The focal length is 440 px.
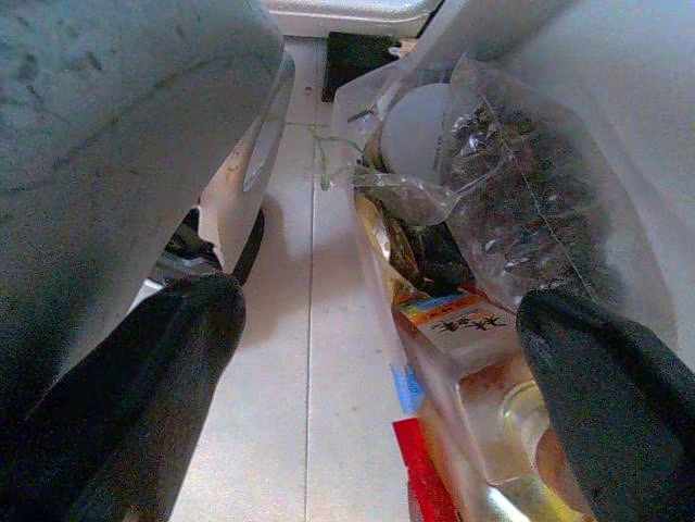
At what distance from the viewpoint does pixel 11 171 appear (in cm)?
5.8

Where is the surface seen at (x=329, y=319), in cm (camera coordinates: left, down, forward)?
(2.4, 8.5, 59.2)

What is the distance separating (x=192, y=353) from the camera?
7.4 cm

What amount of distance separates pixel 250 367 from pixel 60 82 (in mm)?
545

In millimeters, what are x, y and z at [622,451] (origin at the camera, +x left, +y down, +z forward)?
(-44, 31, 70)

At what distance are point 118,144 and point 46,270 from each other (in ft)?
0.08

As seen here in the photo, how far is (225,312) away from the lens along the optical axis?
8.9 cm

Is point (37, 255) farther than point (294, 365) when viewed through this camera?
No

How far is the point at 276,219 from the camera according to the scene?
0.61 meters

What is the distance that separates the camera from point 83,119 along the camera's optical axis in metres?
0.07

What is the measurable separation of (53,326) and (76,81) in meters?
0.04

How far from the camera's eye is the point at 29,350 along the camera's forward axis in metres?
0.07

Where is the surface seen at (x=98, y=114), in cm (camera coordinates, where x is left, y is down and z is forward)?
(3.8, -2.2, 6.7)

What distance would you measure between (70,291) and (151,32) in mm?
45

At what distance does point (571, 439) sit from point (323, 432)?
52.3cm

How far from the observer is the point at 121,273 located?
8.3 cm

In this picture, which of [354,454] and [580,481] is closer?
[580,481]

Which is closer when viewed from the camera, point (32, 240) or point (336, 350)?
point (32, 240)

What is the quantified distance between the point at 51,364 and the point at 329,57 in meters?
0.59

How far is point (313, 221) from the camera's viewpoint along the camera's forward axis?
0.61 metres

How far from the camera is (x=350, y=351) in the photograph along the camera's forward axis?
0.58 m
